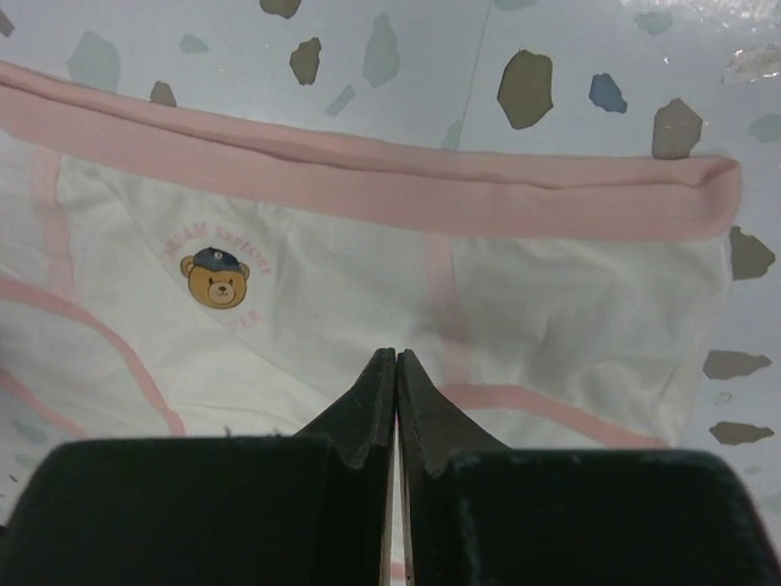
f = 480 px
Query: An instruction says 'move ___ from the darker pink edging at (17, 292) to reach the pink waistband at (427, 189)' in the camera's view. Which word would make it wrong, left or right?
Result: left
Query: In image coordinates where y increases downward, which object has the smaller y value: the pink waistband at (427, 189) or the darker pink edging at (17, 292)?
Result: the pink waistband
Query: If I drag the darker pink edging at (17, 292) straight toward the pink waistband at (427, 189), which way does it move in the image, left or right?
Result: right
